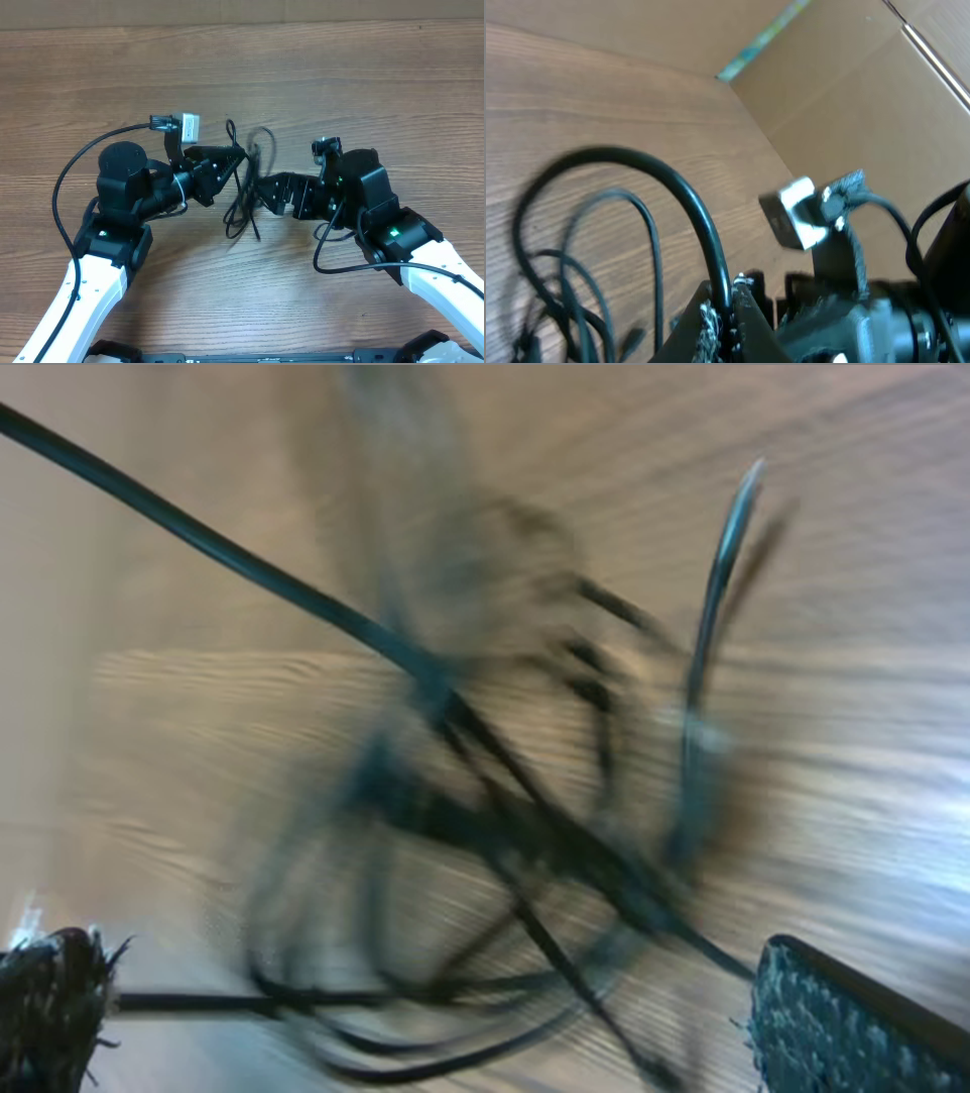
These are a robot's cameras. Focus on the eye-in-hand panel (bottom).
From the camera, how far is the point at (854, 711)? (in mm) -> Roughly 218 mm.
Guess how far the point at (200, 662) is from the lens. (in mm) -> Roughly 563 mm.
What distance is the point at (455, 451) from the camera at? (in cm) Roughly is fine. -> Roughly 38 cm.
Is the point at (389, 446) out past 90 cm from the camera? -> No.
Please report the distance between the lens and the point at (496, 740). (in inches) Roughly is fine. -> Roughly 12 in.
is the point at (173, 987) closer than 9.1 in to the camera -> No.
